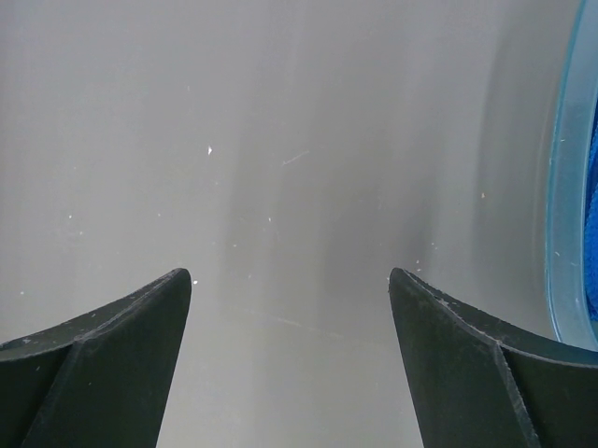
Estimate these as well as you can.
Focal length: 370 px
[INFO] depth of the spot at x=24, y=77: 367 millimetres.
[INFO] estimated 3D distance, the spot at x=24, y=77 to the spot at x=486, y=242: 450 millimetres.
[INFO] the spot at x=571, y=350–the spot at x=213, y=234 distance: 246 millimetres.
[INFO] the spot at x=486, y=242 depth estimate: 226 millimetres.
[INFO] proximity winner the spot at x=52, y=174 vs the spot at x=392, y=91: The spot at x=392, y=91.
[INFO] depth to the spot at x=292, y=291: 264 millimetres.
